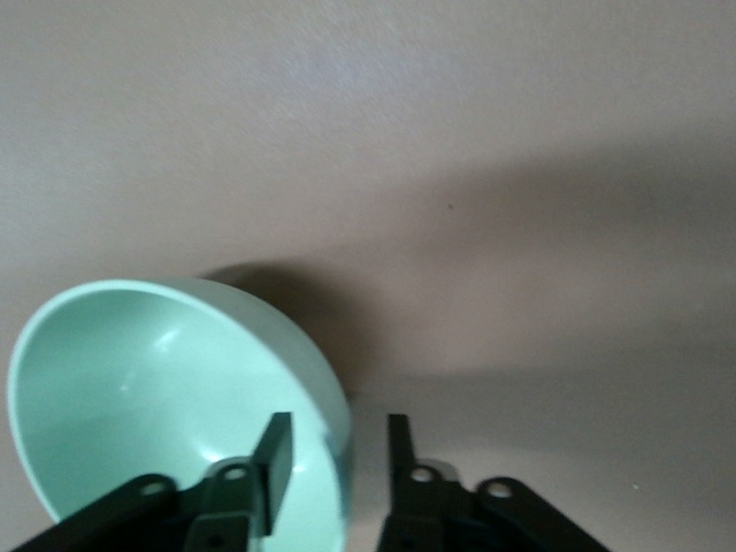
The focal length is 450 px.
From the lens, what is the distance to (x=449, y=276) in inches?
6.38

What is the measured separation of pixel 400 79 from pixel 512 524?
130mm

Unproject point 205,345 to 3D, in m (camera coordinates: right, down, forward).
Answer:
(-0.072, 0.029, 0.192)

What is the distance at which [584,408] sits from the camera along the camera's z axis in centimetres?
16.5

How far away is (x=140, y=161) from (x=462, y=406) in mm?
164

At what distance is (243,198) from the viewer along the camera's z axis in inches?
6.85

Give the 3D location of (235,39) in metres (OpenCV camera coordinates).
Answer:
(-0.048, -0.084, 0.155)

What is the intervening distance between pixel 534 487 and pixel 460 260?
3.97 inches

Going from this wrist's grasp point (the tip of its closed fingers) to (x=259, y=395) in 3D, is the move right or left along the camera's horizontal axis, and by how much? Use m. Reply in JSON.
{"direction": "left", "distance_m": 0.038}

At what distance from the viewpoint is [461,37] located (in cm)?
13.6

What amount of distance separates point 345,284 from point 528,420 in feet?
0.291

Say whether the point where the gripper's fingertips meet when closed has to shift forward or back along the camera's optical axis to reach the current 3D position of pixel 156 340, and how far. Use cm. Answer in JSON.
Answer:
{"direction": "forward", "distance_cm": 2.8}

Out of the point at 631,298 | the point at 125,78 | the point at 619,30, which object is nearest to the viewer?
the point at 619,30

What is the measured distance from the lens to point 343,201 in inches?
6.45

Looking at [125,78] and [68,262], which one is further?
[68,262]

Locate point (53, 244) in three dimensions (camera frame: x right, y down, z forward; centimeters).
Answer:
(-14.9, -1.6, 20.8)

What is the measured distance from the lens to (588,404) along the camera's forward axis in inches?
6.45

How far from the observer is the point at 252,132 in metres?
0.164

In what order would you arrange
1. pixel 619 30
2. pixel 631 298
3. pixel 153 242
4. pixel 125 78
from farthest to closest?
1. pixel 153 242
2. pixel 125 78
3. pixel 631 298
4. pixel 619 30

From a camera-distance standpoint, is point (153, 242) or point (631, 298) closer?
point (631, 298)

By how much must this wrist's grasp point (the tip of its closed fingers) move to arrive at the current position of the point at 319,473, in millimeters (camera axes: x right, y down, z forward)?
(-11, 22, 23)

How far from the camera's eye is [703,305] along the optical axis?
14.3 cm

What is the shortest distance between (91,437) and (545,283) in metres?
0.188

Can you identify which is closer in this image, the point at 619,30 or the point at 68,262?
the point at 619,30

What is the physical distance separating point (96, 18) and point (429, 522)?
0.664ft

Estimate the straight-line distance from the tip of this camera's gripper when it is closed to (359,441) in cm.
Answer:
3.5

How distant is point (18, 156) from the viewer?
0.645 ft
